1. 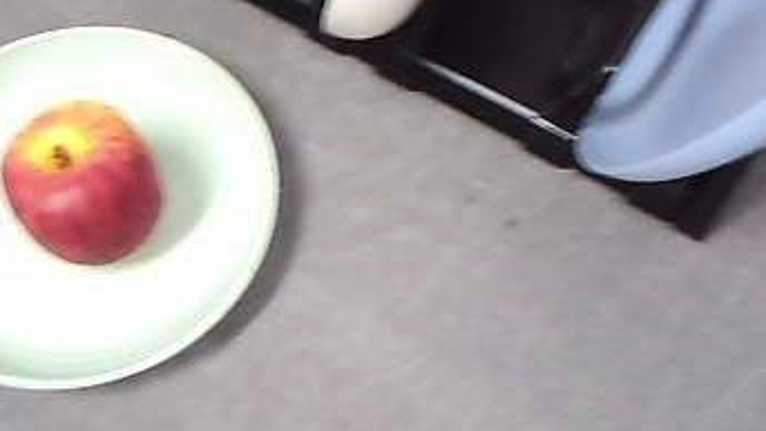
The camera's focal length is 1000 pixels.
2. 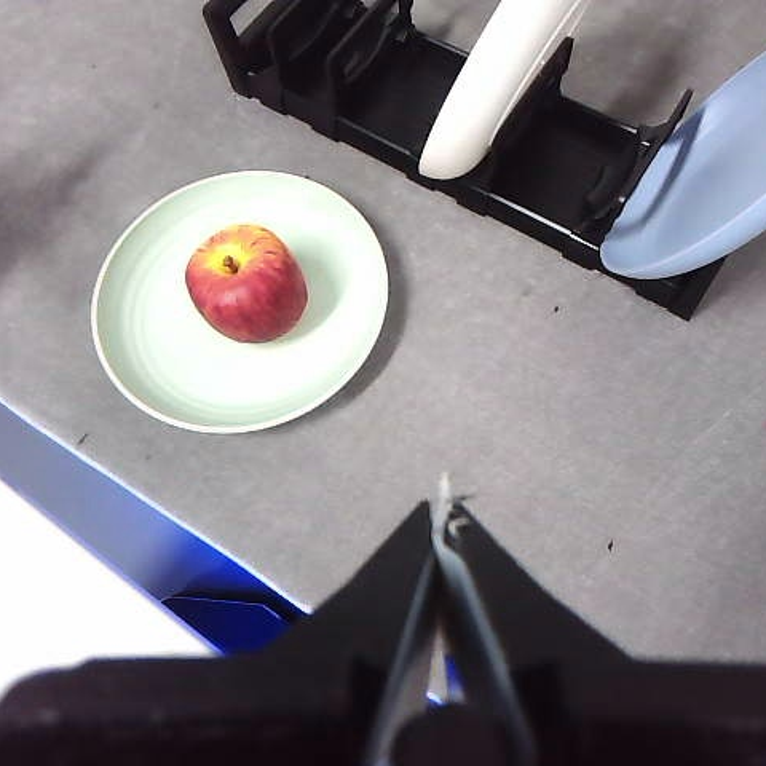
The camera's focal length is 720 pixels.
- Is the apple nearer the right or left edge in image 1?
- left
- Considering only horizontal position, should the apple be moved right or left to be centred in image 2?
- right
